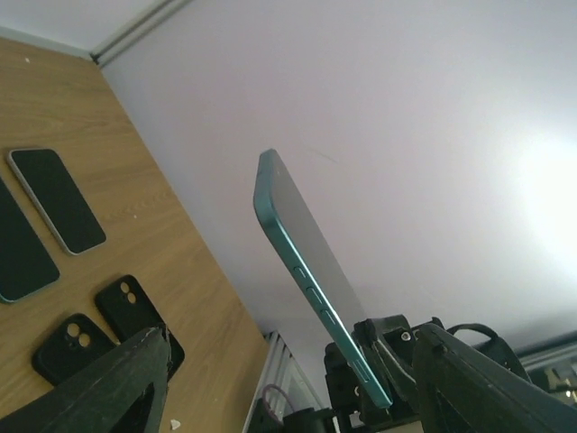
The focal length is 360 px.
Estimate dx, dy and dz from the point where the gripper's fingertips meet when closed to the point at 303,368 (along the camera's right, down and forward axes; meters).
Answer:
(0.040, 0.334, 0.781)

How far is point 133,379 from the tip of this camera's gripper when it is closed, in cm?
3.9

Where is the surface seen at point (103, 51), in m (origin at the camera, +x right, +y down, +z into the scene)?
(-0.379, -0.347, 0.721)

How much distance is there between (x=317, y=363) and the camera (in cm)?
86.7

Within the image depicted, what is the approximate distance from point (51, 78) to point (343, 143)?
520 millimetres

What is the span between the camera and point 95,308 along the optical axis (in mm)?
435

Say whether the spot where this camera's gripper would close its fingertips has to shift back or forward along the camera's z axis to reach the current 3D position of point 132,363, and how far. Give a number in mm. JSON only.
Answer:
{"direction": "back", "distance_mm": 21}

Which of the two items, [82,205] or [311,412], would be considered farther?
[311,412]

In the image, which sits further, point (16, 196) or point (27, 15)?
point (27, 15)

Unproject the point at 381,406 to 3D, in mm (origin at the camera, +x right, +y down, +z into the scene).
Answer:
(54, 105, 199)

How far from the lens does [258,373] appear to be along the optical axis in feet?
2.321

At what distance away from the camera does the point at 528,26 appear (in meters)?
0.615

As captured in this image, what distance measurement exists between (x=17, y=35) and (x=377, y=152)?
0.636 metres

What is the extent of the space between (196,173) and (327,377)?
0.582 meters

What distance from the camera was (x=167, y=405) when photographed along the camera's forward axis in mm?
467

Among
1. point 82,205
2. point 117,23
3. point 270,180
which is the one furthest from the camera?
point 117,23

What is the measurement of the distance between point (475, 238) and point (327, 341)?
1.328 feet

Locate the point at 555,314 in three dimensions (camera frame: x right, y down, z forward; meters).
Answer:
(0.577, 0.202, 0.750)

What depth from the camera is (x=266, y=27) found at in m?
0.680

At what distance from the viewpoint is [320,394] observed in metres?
0.888

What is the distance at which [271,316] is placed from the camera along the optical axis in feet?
2.762

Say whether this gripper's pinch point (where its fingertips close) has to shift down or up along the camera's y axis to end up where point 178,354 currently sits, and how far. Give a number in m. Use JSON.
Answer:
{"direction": "down", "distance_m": 0.162}

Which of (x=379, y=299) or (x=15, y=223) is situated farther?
(x=379, y=299)

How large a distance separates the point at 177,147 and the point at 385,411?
2.201 ft

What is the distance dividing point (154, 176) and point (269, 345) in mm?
445

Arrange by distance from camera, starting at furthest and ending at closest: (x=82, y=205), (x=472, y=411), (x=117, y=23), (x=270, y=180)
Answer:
(x=117, y=23)
(x=82, y=205)
(x=270, y=180)
(x=472, y=411)

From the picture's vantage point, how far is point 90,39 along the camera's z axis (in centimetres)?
67.3
